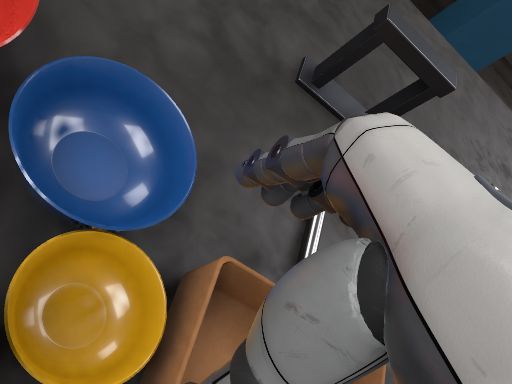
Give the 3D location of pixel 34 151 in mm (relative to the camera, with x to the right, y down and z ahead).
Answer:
(-143, -26, 294)

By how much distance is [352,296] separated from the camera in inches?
3.76

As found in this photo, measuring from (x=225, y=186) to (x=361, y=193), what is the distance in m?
0.289

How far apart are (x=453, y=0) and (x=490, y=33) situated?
185.2 centimetres

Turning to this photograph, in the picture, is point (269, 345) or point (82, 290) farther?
point (82, 290)

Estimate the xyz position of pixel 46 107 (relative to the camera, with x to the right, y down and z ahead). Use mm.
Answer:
(-139, -56, 303)

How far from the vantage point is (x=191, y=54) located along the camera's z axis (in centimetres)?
42.7

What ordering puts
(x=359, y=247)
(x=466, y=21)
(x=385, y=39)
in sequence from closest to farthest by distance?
1. (x=359, y=247)
2. (x=385, y=39)
3. (x=466, y=21)

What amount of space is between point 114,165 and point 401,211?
10.66 inches

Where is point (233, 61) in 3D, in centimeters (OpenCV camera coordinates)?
(-2.3, -13.1, 45.9)

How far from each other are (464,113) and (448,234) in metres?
0.758

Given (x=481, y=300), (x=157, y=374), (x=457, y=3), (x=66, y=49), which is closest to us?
(x=481, y=300)

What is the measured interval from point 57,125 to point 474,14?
167.7 centimetres

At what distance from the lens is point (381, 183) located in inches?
4.23

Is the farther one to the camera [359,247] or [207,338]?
[207,338]

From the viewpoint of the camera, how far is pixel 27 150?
28.9 cm

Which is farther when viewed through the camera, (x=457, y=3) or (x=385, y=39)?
(x=457, y=3)

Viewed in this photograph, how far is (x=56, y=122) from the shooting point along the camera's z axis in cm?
31.1

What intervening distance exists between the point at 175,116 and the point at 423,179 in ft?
0.832

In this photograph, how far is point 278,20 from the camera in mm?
530

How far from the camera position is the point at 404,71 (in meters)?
0.681

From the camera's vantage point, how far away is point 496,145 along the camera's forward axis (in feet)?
2.618

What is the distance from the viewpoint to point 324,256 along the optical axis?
104 mm
